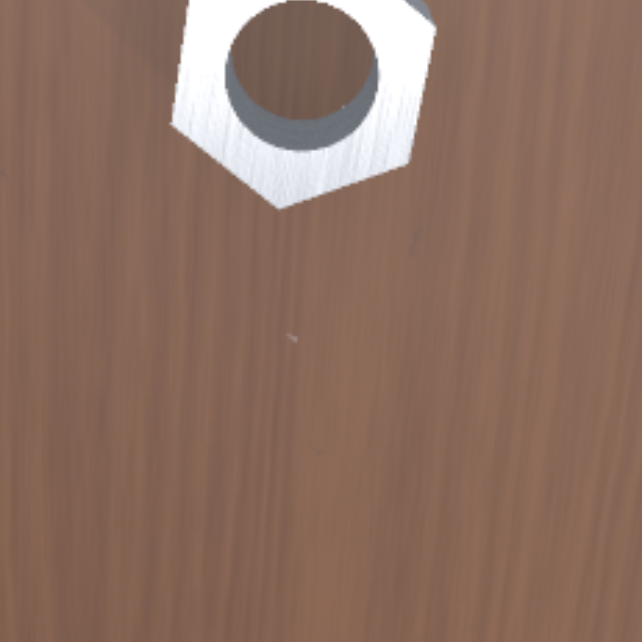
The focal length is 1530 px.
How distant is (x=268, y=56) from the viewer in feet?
0.852

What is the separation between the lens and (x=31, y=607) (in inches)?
11.79

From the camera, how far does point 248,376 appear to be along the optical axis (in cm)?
28.2

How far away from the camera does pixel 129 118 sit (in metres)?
0.264

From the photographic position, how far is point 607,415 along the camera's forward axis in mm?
285
